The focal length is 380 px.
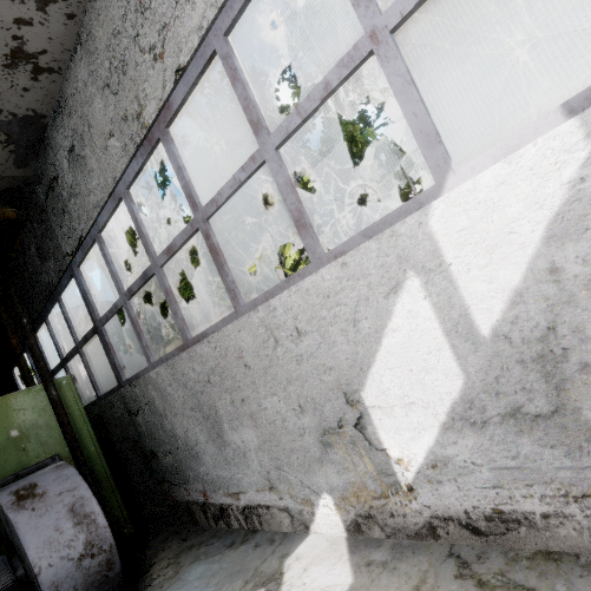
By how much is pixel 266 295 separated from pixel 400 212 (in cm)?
172

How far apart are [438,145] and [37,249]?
848 cm

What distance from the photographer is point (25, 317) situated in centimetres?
518

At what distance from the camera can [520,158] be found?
2188 mm

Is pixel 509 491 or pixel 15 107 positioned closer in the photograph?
pixel 509 491

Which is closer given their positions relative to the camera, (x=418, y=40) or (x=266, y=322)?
(x=266, y=322)

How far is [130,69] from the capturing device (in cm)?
467

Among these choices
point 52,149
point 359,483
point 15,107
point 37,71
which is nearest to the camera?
point 359,483

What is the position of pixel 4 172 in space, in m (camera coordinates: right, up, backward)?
(-5.09, 2.13, -7.16)

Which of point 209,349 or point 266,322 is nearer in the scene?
point 266,322

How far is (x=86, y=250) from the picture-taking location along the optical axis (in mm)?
6741

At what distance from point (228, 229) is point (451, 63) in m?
8.76

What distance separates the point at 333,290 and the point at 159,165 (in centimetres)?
1055

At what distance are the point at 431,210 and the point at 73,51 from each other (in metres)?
5.51

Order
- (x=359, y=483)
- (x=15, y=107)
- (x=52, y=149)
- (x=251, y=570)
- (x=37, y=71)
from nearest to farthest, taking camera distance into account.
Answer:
(x=359, y=483) < (x=251, y=570) < (x=37, y=71) < (x=15, y=107) < (x=52, y=149)

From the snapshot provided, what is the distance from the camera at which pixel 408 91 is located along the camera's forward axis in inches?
102

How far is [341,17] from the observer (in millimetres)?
6950

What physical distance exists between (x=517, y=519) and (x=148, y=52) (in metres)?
5.67

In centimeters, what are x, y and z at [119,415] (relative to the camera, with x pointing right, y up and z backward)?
(-330, -231, -735)

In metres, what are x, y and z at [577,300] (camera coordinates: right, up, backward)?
(1.68, -0.03, -2.12)

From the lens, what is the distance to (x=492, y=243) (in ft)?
7.81

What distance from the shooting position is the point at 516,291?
7.67ft

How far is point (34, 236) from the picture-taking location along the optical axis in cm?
817
